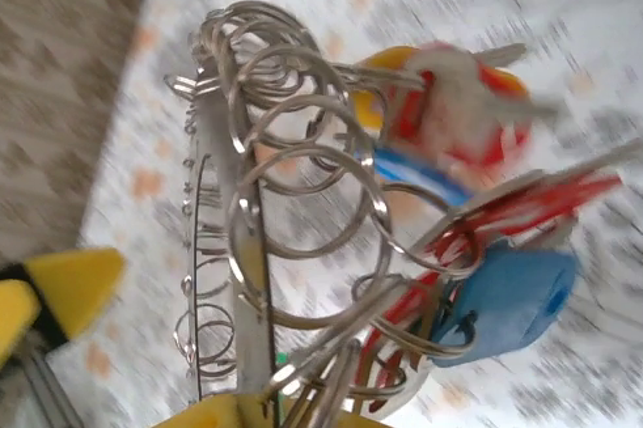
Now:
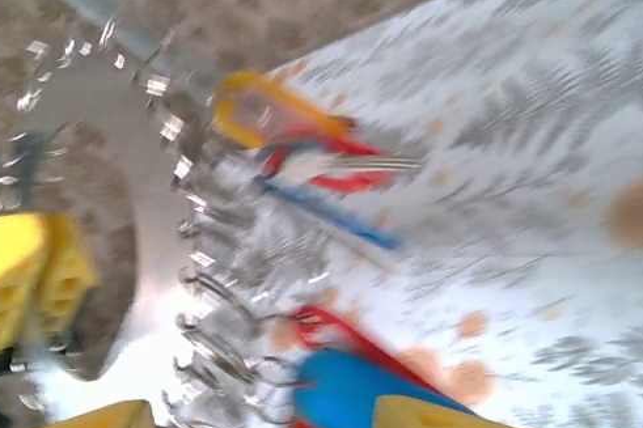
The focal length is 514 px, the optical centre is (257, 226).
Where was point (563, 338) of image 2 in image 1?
[599, 114]
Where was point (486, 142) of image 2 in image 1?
out of view
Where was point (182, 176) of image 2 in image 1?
moved
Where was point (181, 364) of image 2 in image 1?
moved
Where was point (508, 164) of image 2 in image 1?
out of view
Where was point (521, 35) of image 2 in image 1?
out of view
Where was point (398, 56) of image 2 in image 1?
out of view
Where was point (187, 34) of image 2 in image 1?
out of view
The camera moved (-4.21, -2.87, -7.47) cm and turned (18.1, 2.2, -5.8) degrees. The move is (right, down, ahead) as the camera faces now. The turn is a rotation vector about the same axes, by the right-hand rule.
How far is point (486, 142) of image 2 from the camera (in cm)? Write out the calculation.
Same point in image 1: out of view, so can't triangulate
Depth ≈ 40.1 cm
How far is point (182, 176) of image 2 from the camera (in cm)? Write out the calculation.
Same point in image 1: it moved, so can't triangulate
Depth ≈ 12.3 cm
